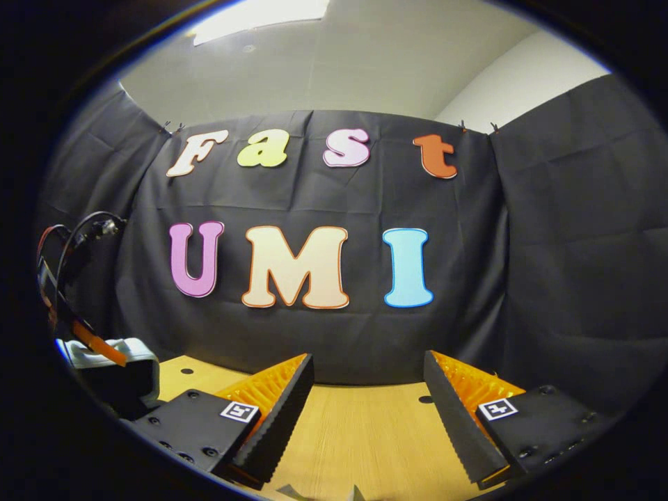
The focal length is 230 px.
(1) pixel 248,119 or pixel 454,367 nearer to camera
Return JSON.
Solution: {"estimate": "pixel 454,367"}
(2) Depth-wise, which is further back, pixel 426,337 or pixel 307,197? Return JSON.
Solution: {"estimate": "pixel 307,197"}
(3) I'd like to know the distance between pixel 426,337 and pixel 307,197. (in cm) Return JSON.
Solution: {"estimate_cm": 71.3}
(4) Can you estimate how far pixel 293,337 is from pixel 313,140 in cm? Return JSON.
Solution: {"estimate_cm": 88.2}
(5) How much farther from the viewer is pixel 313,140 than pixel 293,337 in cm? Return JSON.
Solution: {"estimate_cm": 18.9}
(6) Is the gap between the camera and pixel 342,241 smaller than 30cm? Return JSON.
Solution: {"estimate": false}
